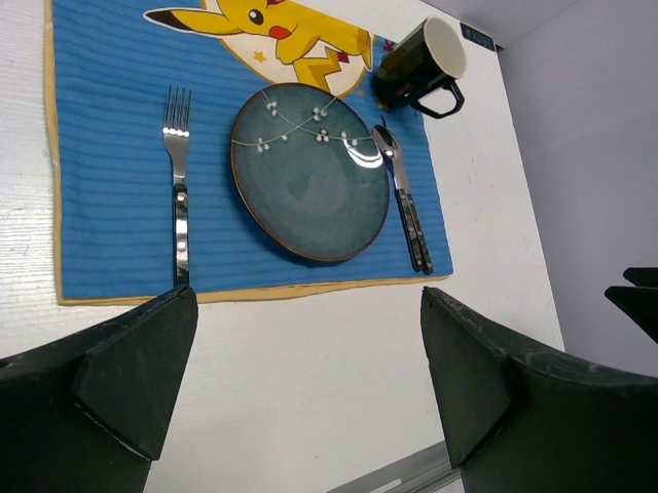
> After going 40cm forward, am I still short of the fork?
(A) No
(B) Yes
A
> Give the straight-line distance between the plate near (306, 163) and the tool tip.
(A) 71.3cm
(B) 49.8cm
(C) 24.3cm
(D) 34.8cm
D
> how much do we shift the wrist sideways to center the fingers on the fork
(A) left: 14.2cm
(B) right: 14.2cm
A
